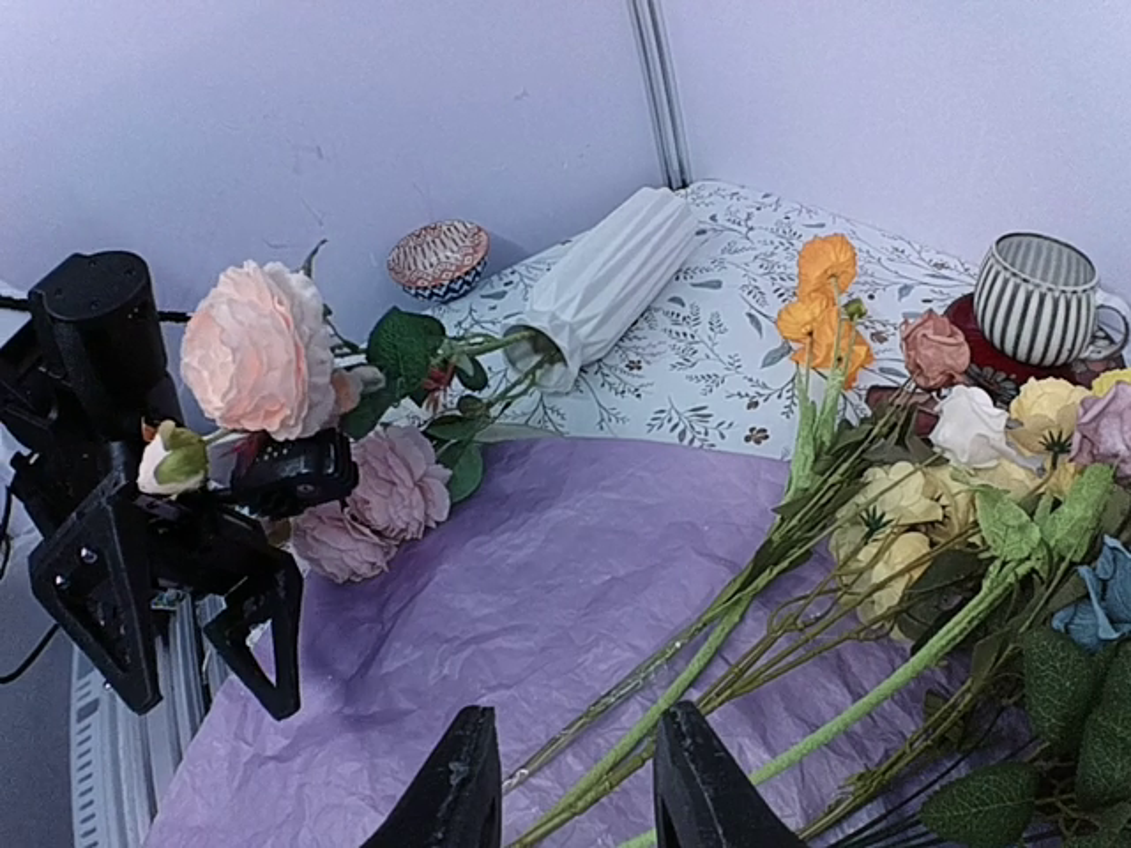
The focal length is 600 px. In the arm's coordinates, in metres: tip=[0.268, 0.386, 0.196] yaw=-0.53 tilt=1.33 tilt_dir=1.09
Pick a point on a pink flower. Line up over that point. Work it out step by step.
Pink flower: pixel (257, 361)
Spot straight below the gripper: below the picture
Error right in the picture ≈ -0.120 m
Error up in the picture ≈ 0.141 m
Picture right, in the arm's axes = (cos(yaw), sin(yaw)) = (cos(-0.53), sin(-0.53)) = (0.863, -0.506)
Picture up, in the arm's axes = (-sin(yaw), cos(yaw)) = (0.506, 0.863)
Move = error right × picture right + error up × picture up = -0.120 × (0.863, -0.506) + 0.141 × (0.506, 0.863) = (-0.032, 0.182) m
Target = tip + move = (0.268, 0.386) + (-0.032, 0.182) = (0.236, 0.568) m
Length of the move = √((-0.032)² + 0.182²) = 0.185 m
Lined up already (within 0.02 m)? 0.185 ≥ 0.02, so no
